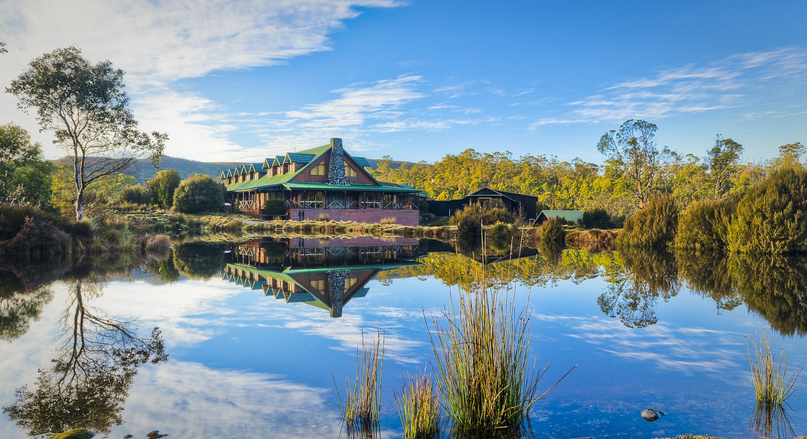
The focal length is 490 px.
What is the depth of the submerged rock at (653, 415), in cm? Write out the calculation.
Opposite edges: (640, 414), (666, 414)
Real span ≈ 20.0 cm
Span in the image = 666 - 640 = 26 px
Depth = focal length * real span / span in the image = 490 * 20.0 / 26 = 376.9 cm
